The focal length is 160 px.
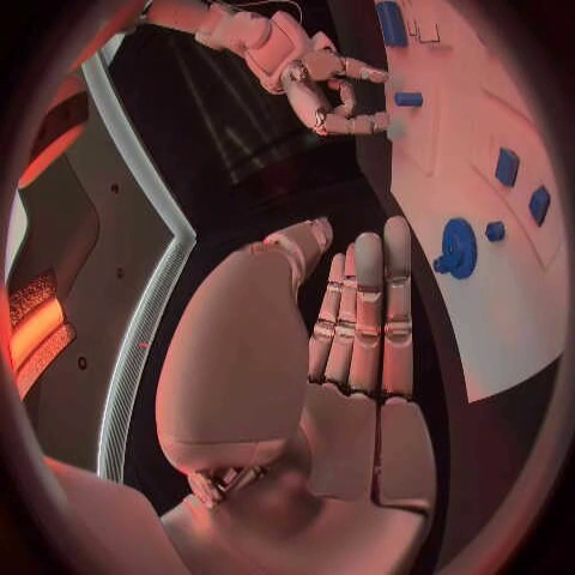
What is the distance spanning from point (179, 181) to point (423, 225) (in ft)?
5.843

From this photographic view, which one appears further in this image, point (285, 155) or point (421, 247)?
point (285, 155)

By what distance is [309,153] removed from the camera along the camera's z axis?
0.997 metres

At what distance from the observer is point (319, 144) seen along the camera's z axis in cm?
94.1

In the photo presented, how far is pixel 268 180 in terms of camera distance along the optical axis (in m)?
1.168

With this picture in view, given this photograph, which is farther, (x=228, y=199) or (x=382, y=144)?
(x=228, y=199)

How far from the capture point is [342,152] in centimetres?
94.7

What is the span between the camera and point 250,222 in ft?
4.061

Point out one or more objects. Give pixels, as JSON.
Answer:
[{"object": "board", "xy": [409, 100]}]

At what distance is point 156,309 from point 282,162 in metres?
1.476

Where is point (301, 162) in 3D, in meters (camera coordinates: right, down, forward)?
(0.088, -0.741, 1.046)

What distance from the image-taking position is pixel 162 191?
111.0cm

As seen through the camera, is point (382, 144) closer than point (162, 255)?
Yes

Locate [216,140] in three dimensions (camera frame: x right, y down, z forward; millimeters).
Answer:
(-574, -928, 988)

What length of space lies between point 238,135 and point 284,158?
37.7 cm

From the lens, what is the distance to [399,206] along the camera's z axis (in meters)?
0.311

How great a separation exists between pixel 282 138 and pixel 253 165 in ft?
0.950

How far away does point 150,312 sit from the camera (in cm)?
112.1
